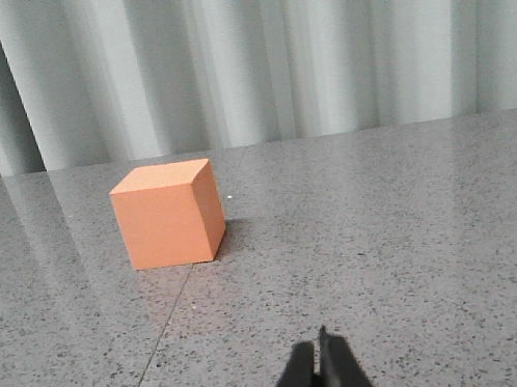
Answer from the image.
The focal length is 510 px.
(1) Ignore everything else; how wide is the orange cube seen at (167, 208), in metres?
Solution: around 0.082 metres
